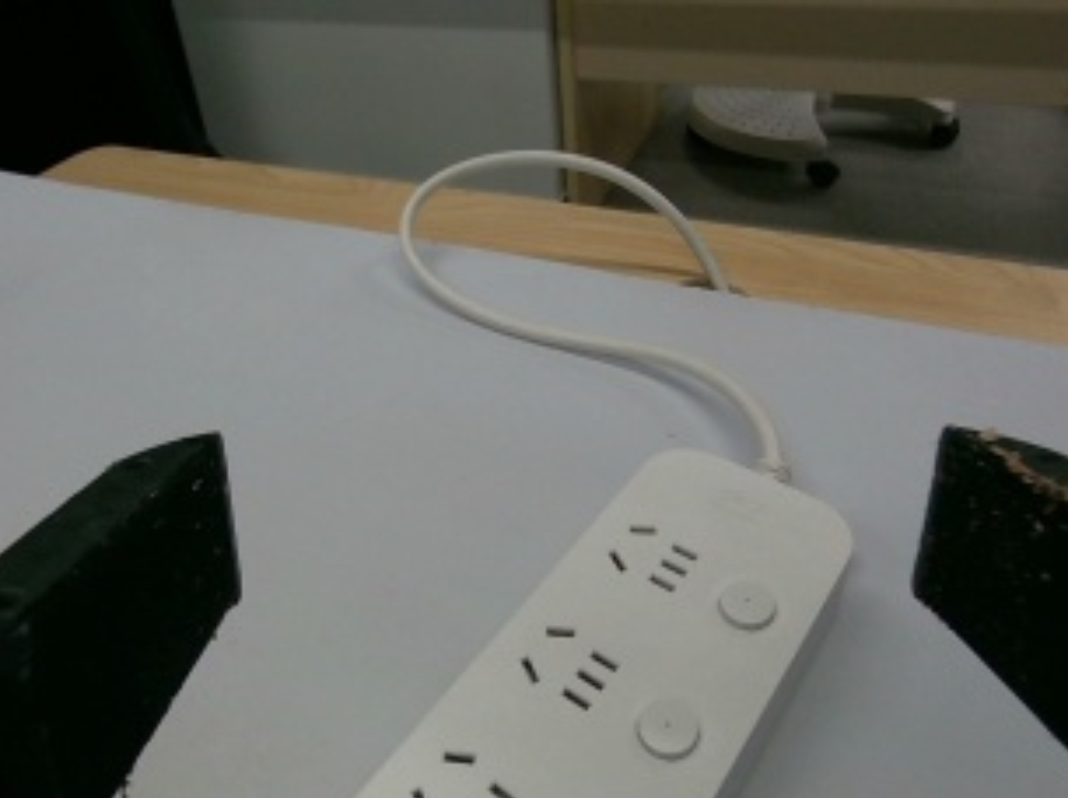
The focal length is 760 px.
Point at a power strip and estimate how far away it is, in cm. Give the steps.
Pixel: (642, 670)
Opposite edges: (511, 616), (715, 792)
Apparent size = √((715 − 511)² + (792 − 616)²) = 269 px
Real size ≈ 6.5 cm
Distance from the camera = focal length × real size ÷ apparent size = 760 × 6.5 ÷ 269 = 18.4 cm
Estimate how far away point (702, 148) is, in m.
1.70
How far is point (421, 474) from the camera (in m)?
0.29
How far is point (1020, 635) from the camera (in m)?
0.08
